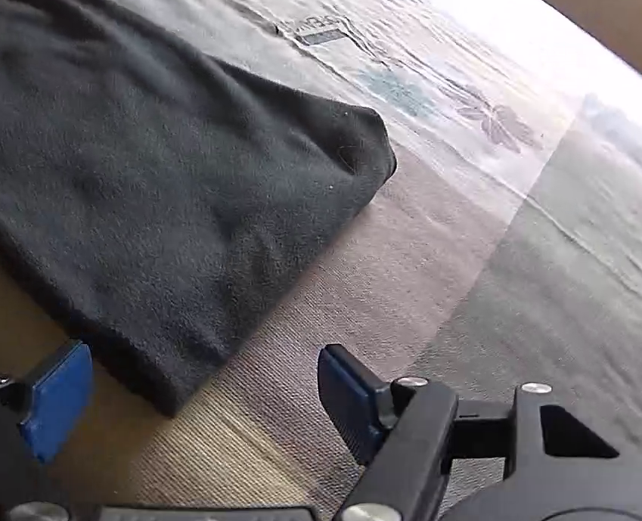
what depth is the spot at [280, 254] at ~22.5 centimeters.
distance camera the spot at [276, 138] ~28.5 centimeters.
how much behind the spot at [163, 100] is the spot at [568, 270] ~9.0 centimeters.
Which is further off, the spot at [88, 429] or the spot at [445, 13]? The spot at [445, 13].
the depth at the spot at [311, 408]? ~20.9 centimeters.
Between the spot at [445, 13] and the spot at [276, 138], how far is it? ~51.8 centimeters.
